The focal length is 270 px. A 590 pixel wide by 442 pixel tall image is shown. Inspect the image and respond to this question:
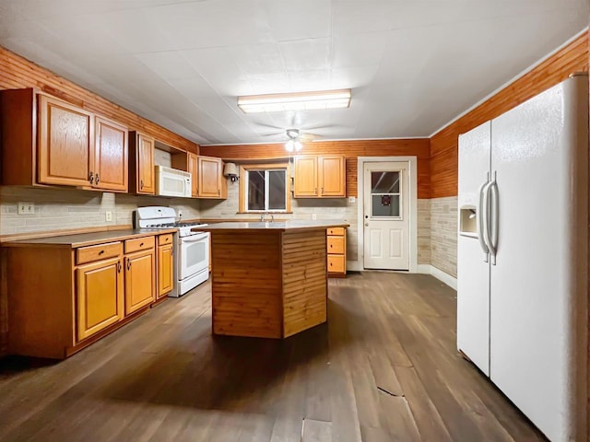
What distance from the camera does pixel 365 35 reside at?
77.2 inches

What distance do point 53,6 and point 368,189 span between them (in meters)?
4.44

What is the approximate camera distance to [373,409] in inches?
61.7

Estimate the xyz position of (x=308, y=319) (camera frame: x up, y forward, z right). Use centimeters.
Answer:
(-97, 262, 13)

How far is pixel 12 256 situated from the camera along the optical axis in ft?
6.98

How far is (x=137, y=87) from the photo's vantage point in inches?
110

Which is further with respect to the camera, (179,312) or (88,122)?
(179,312)

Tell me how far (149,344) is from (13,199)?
1616 millimetres

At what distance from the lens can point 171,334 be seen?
8.18 feet

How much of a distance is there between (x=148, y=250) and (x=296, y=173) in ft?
8.93

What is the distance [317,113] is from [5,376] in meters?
3.81

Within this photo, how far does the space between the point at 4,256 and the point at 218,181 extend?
10.2 ft

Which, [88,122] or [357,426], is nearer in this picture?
[357,426]

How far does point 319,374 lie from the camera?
1.91m

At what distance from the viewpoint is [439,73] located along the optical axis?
252 centimetres

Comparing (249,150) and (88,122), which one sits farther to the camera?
(249,150)

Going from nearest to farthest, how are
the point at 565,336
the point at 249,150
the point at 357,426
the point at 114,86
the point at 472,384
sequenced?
the point at 565,336, the point at 357,426, the point at 472,384, the point at 114,86, the point at 249,150

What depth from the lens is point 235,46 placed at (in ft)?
6.86

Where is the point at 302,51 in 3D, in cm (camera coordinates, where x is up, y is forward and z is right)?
(137, 215, 6)

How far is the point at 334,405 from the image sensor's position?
1598mm

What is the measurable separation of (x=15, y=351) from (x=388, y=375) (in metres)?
2.91

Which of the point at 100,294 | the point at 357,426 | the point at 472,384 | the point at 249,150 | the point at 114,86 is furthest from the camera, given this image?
the point at 249,150

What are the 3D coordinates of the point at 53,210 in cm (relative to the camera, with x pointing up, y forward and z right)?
(10, 249, -224)
